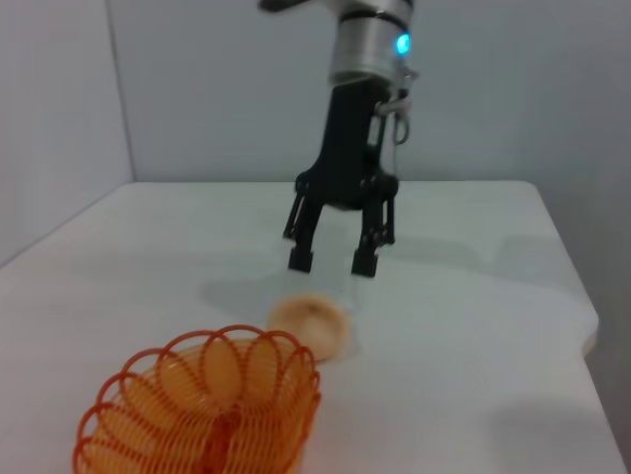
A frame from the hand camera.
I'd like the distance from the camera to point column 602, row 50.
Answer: 82.8 centimetres
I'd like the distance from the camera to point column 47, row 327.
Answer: 58.6 centimetres
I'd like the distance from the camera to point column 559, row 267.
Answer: 65.3 centimetres
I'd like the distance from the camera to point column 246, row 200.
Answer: 89.2 centimetres
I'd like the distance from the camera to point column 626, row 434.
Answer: 102.8 centimetres
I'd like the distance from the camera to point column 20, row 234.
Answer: 73.2 centimetres
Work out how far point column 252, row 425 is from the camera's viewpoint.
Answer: 40.2 centimetres
